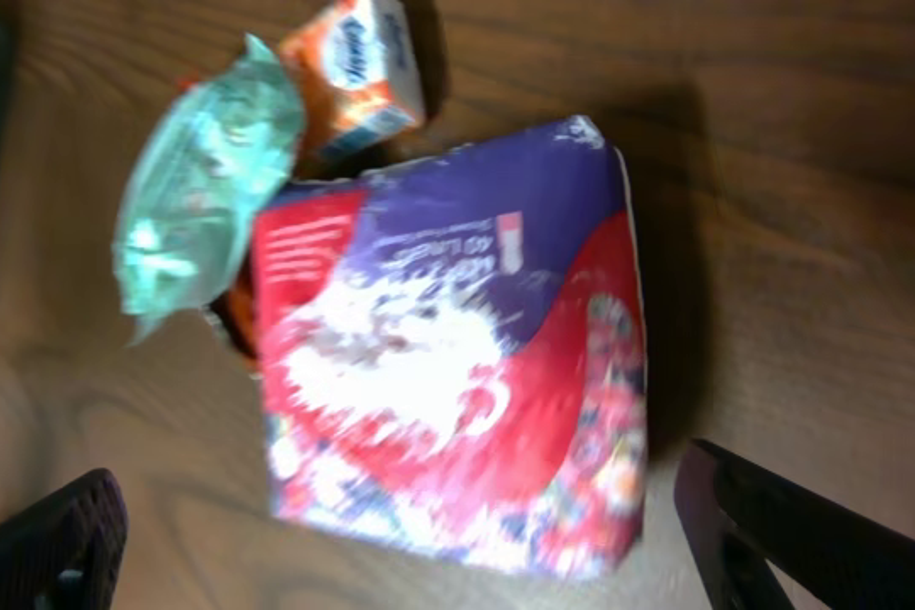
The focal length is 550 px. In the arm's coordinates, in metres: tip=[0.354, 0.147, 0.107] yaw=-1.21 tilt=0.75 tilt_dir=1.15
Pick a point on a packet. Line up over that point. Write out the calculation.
Packet: pixel (449, 314)
Spot straight below the gripper: (505, 452)
Gap right in the image ≈ -0.014 m
Gap up in the image ≈ 0.035 m
Image right, in the arm's axes = (cos(yaw), sin(yaw)) = (cos(-1.21), sin(-1.21)) = (0.353, -0.936)
Image up, in the arm's axes = (-sin(yaw), cos(yaw)) = (0.936, 0.353)
Move = gap right · image right + gap up · image up = -0.014 · (0.353, -0.936) + 0.035 · (0.936, 0.353) = (0.028, 0.025) m
Goal = tip + move = (0.354, 0.147) + (0.028, 0.025) = (0.382, 0.172) m
Distance to move = √(0.028² + 0.025²) = 0.038 m
Lined up before the move (within 0.02 m)? 0.038 ≥ 0.02, so no
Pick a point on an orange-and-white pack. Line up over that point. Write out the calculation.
Orange-and-white pack: pixel (348, 53)
Spot straight below the gripper: (505, 452)
Gap right in the image ≈ -0.068 m
Gap up in the image ≈ 0.136 m
Image right, in the arm's axes = (cos(yaw), sin(yaw)) = (cos(-1.21), sin(-1.21)) = (0.353, -0.936)
Image up, in the arm's axes = (-sin(yaw), cos(yaw)) = (0.936, 0.353)
Move = gap right · image right + gap up · image up = -0.068 · (0.353, -0.936) + 0.136 · (0.936, 0.353) = (0.103, 0.112) m
Goal = tip + move = (0.354, 0.147) + (0.103, 0.112) = (0.457, 0.259) m
Distance to move = √(0.103² + 0.112²) = 0.152 m
Lined up before the move (within 0.02 m)? 0.152 ≥ 0.02, so no
